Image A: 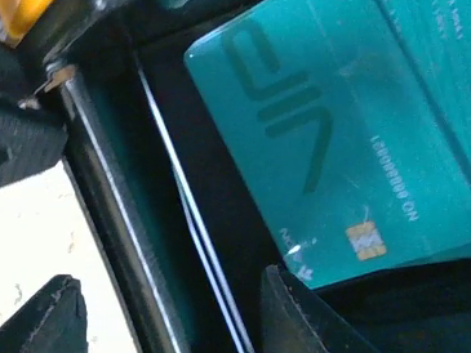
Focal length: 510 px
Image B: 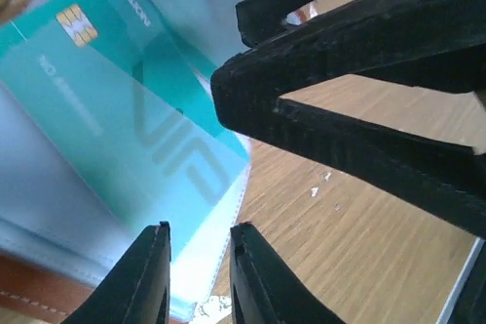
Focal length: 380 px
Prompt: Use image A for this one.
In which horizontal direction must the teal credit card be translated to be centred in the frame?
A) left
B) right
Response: A) left

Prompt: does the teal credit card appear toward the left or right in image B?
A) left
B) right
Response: A) left

